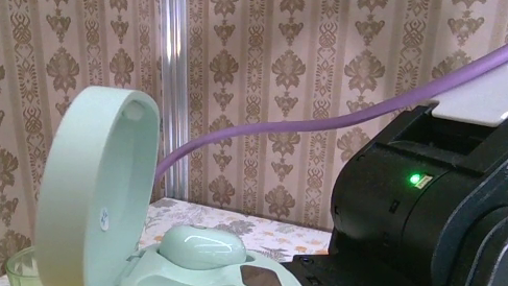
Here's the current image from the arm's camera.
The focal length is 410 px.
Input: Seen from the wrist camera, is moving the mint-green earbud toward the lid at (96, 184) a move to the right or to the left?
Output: left
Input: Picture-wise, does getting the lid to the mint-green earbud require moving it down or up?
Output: down
